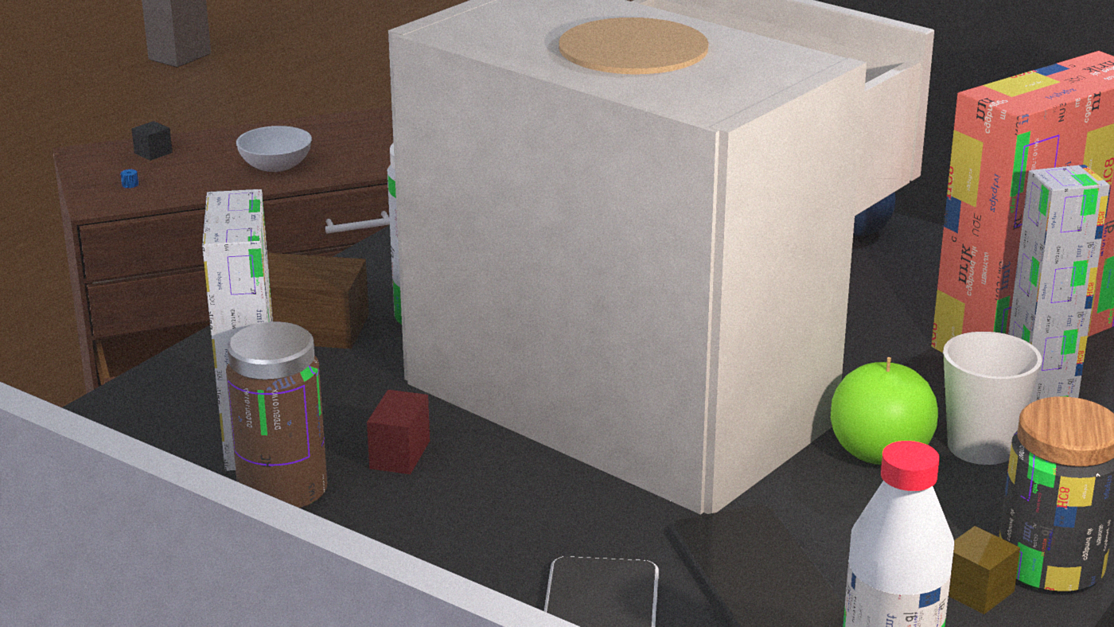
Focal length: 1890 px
the jar located at (277, 412) camera depth (feet)	4.1
the cube located at (983, 570) depth from viewpoint (feet)	3.8
the cube located at (983, 570)–the jar located at (277, 412) distance (feet)	1.5
the box located at (1058, 272) camera depth (feet)	4.4
the point at (769, 415) depth (from camera) (feet)	4.3
the block located at (398, 431) observed depth (feet)	4.3
